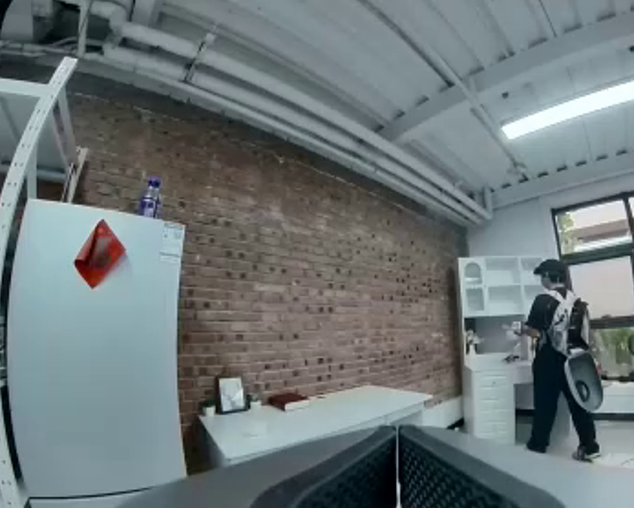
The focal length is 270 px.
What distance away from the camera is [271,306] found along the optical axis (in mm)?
1700

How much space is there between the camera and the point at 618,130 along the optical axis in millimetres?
1587

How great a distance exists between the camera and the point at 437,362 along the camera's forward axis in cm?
248.9

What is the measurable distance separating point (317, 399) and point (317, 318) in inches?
20.78

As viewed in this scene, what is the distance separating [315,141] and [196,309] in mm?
1328

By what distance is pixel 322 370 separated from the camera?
5.802ft

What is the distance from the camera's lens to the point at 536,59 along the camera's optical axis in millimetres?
1248

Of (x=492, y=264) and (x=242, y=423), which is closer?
(x=242, y=423)

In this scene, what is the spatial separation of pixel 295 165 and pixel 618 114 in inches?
112.55

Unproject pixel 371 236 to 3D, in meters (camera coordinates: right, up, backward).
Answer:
(0.456, 0.153, -2.322)

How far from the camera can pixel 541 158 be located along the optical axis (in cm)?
234.8

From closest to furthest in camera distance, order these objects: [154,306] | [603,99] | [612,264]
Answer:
1. [154,306]
2. [603,99]
3. [612,264]

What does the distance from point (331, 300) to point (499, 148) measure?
7.470 ft

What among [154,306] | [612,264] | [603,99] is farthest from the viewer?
[612,264]

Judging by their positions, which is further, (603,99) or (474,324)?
(474,324)

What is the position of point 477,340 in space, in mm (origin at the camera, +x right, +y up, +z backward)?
(1704, -924, -2513)

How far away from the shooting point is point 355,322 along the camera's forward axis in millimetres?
2018

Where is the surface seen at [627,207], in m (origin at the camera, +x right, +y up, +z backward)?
(3.450, 0.720, -1.913)

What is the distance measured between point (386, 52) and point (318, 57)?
0.446 metres

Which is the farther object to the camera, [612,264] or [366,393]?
[612,264]

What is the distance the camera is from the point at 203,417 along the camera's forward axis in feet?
4.117

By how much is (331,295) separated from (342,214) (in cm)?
64.9

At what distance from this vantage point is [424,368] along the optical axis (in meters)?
2.359
